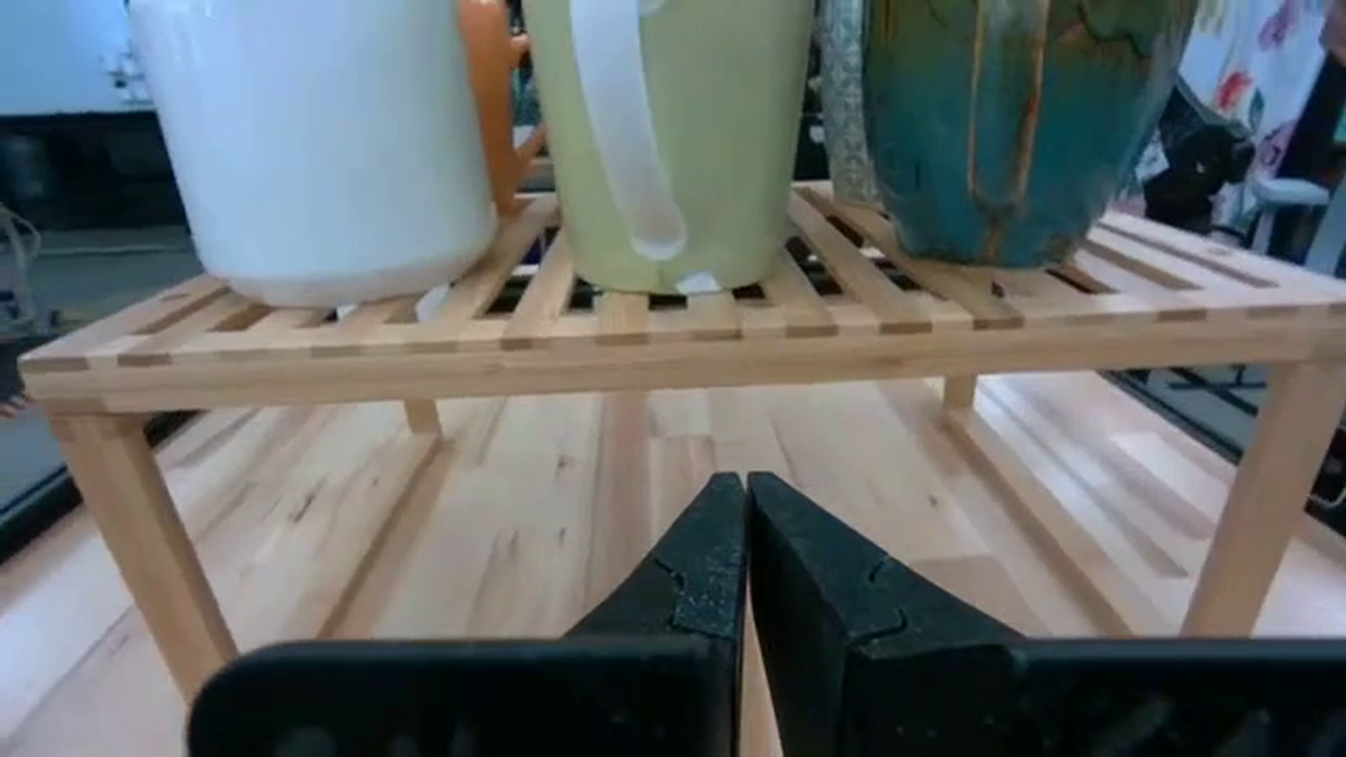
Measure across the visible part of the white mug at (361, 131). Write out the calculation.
Real size ~ 9.2 cm
Opposite edges: (173, 164), (473, 112)
Size in pixels = sqrt((473 - 173)**2 + (164 - 112)**2) = 304 px
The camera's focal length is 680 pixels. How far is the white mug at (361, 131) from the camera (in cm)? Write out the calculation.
Depth = focal length * real size / size in pixels = 680 * 9.2 / 304 = 20.6 cm
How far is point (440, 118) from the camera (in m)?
0.223
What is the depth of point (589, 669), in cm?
3.5
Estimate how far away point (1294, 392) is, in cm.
20.9
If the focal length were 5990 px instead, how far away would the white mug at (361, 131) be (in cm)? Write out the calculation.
Depth = focal length * real size / size in pixels = 5990 * 9.2 / 304 = 181.3 cm
